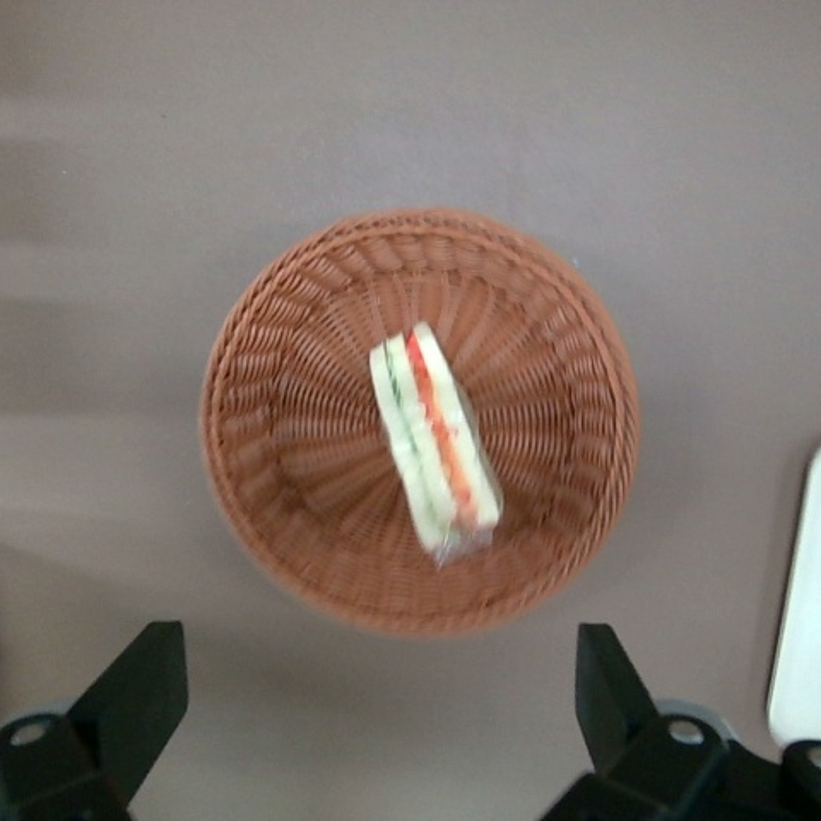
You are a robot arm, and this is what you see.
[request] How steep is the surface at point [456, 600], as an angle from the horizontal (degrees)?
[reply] ~52 deg.
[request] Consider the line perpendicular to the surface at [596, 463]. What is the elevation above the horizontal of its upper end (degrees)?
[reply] ~26 deg.
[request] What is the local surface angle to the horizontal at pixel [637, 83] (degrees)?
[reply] ~0 deg.
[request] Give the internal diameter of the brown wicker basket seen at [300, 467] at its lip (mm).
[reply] ~274 millimetres.
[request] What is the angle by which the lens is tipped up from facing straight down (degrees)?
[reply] ~12 deg.
